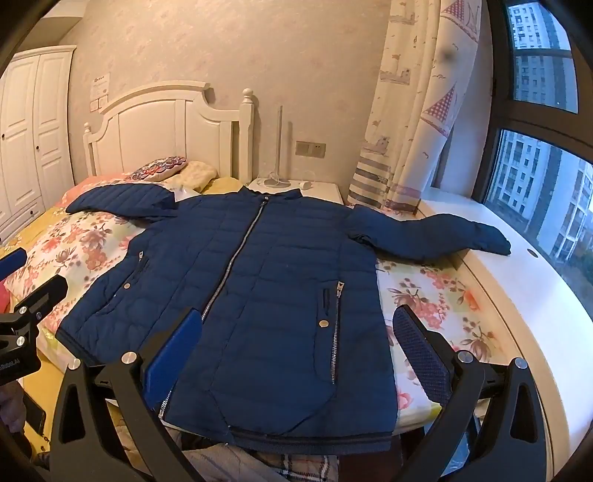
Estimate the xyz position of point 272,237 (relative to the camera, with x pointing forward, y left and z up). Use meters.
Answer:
(0.480, 0.055, 0.016)

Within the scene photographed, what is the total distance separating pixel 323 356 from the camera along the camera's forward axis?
25.5 cm

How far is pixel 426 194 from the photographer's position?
28.97 inches

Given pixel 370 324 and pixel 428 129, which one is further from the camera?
pixel 428 129

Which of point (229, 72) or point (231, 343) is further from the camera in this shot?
point (229, 72)

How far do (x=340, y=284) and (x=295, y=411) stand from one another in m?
0.22

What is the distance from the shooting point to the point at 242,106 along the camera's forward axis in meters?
1.11

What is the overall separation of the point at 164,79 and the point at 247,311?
162.1 centimetres

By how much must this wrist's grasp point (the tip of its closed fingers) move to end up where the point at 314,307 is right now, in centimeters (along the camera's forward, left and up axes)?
(19.5, -2.2, -5.5)

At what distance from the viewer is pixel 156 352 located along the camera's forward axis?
64mm

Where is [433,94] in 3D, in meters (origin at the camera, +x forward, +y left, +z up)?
(0.465, -0.385, 0.430)

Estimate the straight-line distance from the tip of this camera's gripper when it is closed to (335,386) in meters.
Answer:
0.16

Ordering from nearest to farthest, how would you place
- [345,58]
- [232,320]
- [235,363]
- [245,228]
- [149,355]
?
[149,355] → [235,363] → [232,320] → [245,228] → [345,58]

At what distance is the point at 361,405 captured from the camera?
19.4cm

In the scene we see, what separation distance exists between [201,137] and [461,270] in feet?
4.79

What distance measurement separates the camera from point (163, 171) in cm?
101.4

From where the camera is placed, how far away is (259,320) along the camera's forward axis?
0.29 m

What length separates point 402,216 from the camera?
685 millimetres

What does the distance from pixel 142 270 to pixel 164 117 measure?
1314 millimetres

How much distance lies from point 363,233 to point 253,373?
0.36 metres

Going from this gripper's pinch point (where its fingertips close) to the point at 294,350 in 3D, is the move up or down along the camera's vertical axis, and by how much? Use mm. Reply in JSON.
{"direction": "down", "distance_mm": 93}

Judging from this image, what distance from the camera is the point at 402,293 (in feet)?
1.27

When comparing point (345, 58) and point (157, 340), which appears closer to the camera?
point (157, 340)

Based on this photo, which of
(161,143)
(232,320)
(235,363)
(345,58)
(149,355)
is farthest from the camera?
(161,143)

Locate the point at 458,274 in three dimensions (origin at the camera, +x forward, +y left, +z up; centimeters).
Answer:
(43.9, -37.6, -7.1)

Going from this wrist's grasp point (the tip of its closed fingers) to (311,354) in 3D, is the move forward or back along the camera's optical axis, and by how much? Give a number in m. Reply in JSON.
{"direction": "forward", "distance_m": 0.126}

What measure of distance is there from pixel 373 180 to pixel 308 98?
625 mm
